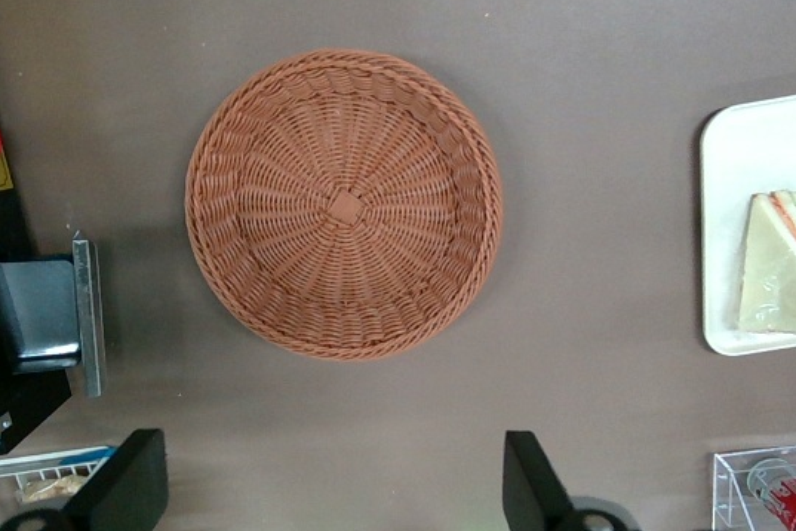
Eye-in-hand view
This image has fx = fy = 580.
Forward gap along the tool axis between gripper tips and the reddish-brown wicker basket at (343, 202)?
41.7 centimeters
aim check on the reddish-brown wicker basket at (343, 202), tolerance 3.3 centimeters
Answer yes or no.
no
